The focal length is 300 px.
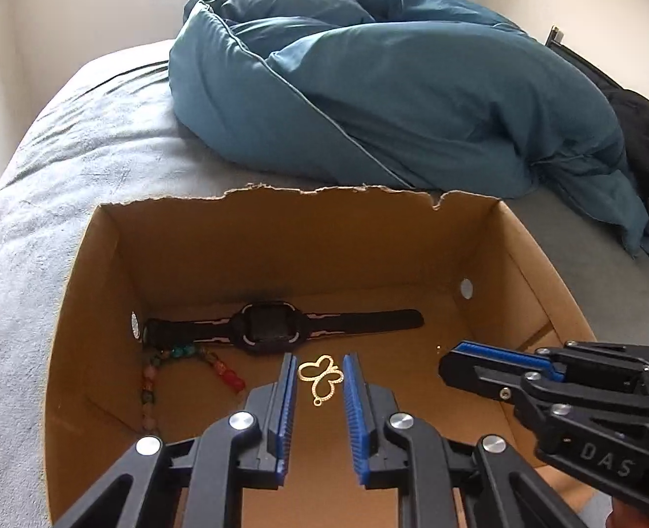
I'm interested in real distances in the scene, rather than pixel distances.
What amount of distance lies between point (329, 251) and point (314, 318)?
56 mm

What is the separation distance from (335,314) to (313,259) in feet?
0.170

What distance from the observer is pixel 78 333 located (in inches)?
3.89

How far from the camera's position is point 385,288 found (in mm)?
274

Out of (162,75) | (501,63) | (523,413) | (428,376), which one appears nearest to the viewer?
(523,413)

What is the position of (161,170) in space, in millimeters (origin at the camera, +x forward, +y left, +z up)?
(336, 207, 124)

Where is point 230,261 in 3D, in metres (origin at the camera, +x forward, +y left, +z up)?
(0.199, 0.064, 0.002)

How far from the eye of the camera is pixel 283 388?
90mm

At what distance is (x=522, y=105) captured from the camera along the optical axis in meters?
0.313

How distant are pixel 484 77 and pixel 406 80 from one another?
0.345 ft

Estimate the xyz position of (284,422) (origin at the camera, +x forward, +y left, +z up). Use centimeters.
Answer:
(7.5, 1.1, -4.3)

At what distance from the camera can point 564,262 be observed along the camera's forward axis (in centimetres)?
37.4

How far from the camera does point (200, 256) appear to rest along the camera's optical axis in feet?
0.614

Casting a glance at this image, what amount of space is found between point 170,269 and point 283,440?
0.157 metres

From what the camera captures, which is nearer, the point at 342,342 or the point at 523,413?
the point at 523,413

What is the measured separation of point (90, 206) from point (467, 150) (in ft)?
1.562

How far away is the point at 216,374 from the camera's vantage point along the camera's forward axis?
0.638ft

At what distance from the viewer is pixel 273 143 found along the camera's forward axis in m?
0.328

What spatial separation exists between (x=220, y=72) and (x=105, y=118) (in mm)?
270

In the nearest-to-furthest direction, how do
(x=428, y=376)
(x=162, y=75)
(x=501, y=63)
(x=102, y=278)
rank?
(x=102, y=278) → (x=428, y=376) → (x=501, y=63) → (x=162, y=75)

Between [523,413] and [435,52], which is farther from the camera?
[435,52]

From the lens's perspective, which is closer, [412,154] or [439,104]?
[439,104]

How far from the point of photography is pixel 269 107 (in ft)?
0.994
